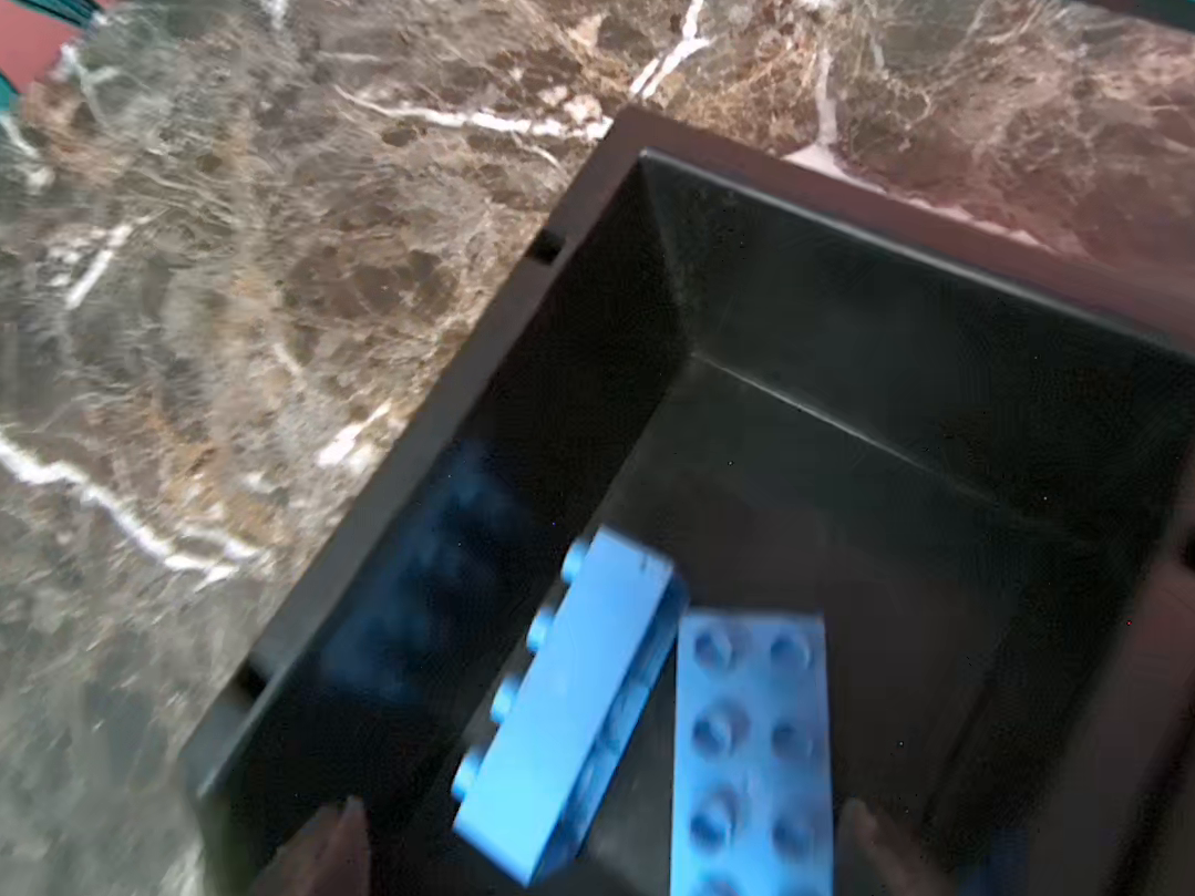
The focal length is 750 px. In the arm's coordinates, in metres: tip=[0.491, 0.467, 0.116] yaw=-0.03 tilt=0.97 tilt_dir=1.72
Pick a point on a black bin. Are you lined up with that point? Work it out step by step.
Black bin: at (919, 281)
Going straight down, the gripper lands at: (670, 839)
Error right in the image ≈ 0.057 m
Error up in the image ≈ 0.079 m
Image right, in the arm's axes = (cos(yaw), sin(yaw)) = (cos(-0.03), sin(-0.03)) = (1.000, -0.030)
Image up, in the arm's axes = (-sin(yaw), cos(yaw)) = (0.030, 1.000)
Move = error right · image right + error up · image up = 0.057 · (1.000, -0.030) + 0.079 · (0.030, 1.000) = (0.059, 0.077) m
Goal = tip + move = (0.491, 0.467) + (0.059, 0.077) = (0.550, 0.544) m
Distance to move = √(0.059² + 0.077²) = 0.097 m
Lined up (within 0.02 m)? 0.097 ≥ 0.02, so no
